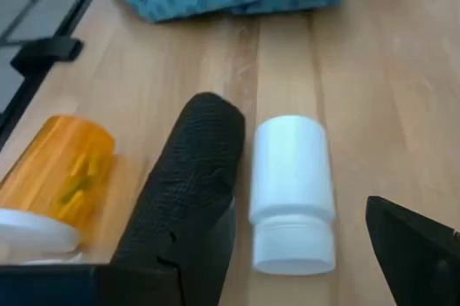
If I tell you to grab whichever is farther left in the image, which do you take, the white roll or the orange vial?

the orange vial

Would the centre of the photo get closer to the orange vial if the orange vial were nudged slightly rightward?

yes

